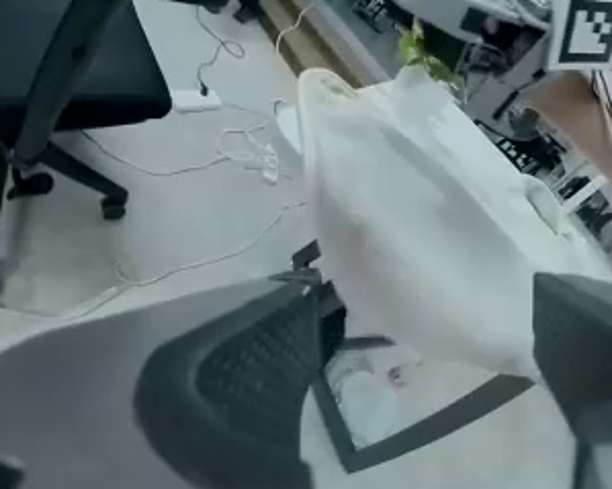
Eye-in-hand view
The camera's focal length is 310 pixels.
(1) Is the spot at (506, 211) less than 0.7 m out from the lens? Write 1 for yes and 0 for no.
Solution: 1
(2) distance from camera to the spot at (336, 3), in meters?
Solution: 2.56 m
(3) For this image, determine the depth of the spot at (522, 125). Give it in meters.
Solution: 1.26 m
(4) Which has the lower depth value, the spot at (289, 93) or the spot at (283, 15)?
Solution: the spot at (289, 93)
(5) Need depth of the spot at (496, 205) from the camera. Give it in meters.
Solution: 0.42 m
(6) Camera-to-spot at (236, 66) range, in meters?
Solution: 1.52 m
